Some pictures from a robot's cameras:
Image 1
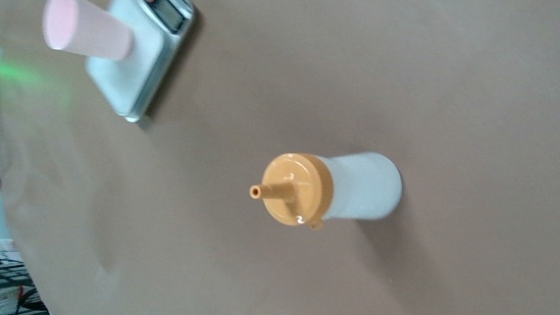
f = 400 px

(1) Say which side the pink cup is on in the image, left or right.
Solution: left
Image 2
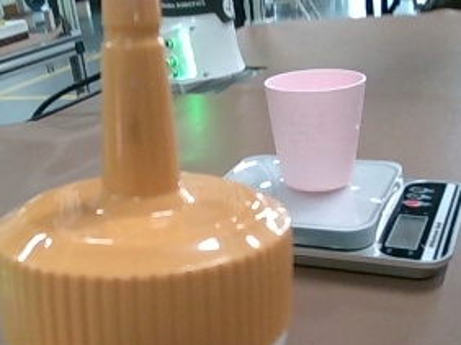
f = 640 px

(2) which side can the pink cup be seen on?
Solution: right
